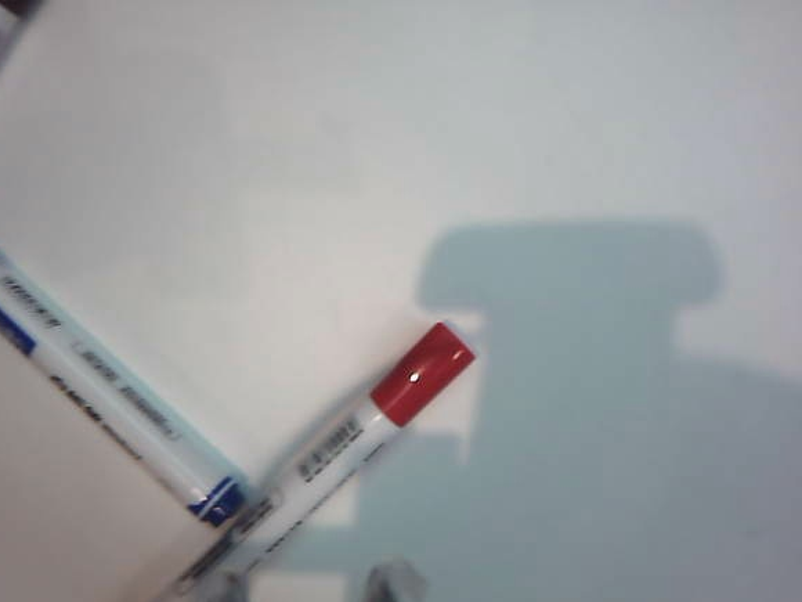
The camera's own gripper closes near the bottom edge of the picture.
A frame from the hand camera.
- How far must I push the gripper forward so the fingertips line up with the blue marker at (133, 415)?
- 9cm
- Does the end effector need a leftward or rightward shift to align with the blue marker at (133, 415)?
- left
- Compute the distance along the gripper's forward axis from the finger tips to the red cap at (440, 356).
- 9cm
